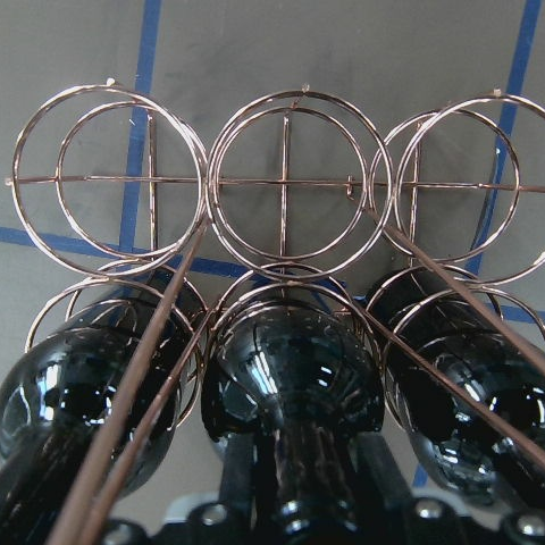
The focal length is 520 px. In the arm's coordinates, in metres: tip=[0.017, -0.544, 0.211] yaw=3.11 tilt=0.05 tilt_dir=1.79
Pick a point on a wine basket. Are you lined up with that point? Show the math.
Wine basket: pixel (286, 179)
Spot straight below the gripper: (281, 313)
Offset right in the image ~ 0.004 m
Offset up in the image ~ 0.093 m
Image right, in the arm's axes = (cos(yaw), sin(yaw)) = (cos(3.11), sin(3.11)) = (-1.000, 0.032)
Image up, in the arm's axes = (-sin(yaw), cos(yaw)) = (-0.032, -1.000)
Move = offset right * image right + offset up * image up = 0.004 * (-1.000, 0.032) + 0.093 * (-0.032, -1.000) = (-0.007, -0.093) m
New position = tip + move = (0.017, -0.544) + (-0.007, -0.093) = (0.010, -0.637) m
Length of the move = sqrt((-0.007)**2 + (-0.093)**2) = 0.093 m
Lined up (within 0.02 m)? 0.093 >= 0.02, so no
